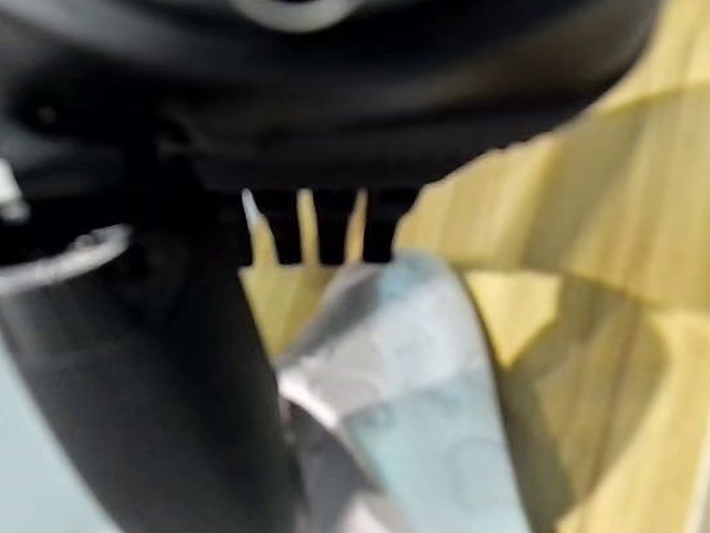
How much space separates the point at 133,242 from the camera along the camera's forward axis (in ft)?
0.19

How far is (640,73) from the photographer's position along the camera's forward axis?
15.4 centimetres

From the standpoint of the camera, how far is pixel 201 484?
0.254ft

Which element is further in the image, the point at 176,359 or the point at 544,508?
the point at 544,508

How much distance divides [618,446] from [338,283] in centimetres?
11.2

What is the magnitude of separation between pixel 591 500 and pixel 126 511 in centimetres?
13.2

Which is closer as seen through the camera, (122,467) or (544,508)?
(122,467)

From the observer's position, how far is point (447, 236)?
0.24 m

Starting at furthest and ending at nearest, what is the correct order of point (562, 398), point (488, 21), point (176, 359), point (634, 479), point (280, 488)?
1. point (562, 398)
2. point (634, 479)
3. point (280, 488)
4. point (176, 359)
5. point (488, 21)

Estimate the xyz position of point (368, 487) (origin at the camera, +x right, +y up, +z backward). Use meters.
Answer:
(0.005, -0.073, -0.132)

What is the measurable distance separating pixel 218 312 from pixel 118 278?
0.74 inches

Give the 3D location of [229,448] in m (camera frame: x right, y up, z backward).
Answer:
(-0.025, -0.037, -0.078)

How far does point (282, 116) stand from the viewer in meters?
0.05

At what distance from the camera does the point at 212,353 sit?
0.07 meters

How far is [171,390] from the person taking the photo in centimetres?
6.6

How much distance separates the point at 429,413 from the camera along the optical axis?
0.14 m

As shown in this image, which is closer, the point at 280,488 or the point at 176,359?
the point at 176,359

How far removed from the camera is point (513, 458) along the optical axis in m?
0.15

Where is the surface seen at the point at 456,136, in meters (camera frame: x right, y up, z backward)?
(0.014, 0.018, -0.056)

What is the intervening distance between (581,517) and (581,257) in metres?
0.09

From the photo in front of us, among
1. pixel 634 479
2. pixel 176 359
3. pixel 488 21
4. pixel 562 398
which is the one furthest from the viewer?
pixel 562 398

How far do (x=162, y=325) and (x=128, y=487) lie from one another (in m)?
0.04

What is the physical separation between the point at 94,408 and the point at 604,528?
14.2 cm
